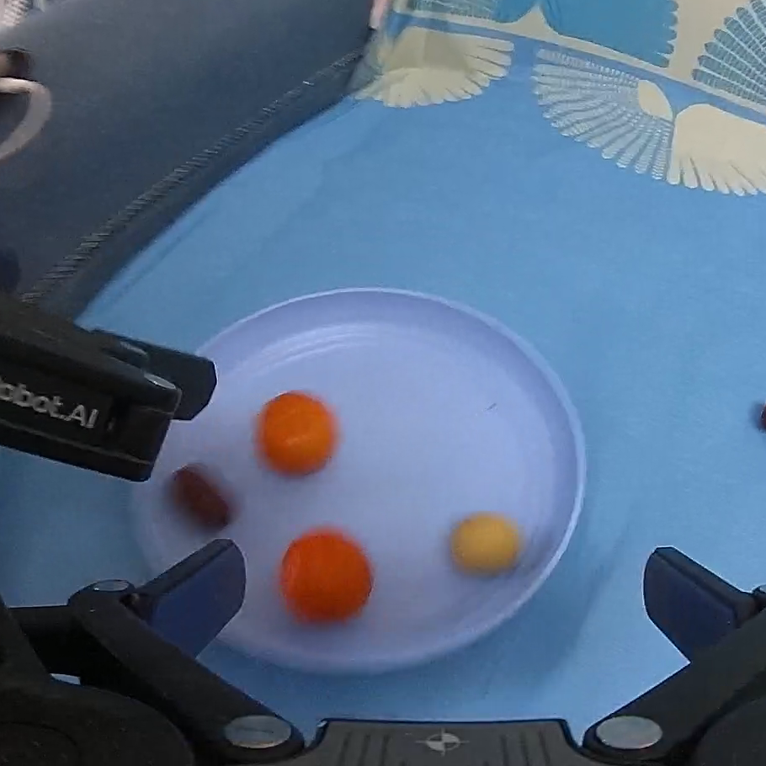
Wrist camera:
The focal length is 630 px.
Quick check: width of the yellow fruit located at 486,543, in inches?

1.2

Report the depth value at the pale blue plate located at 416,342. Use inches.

12.9

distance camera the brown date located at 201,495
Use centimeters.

26.4

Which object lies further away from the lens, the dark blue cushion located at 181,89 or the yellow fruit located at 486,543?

dark blue cushion

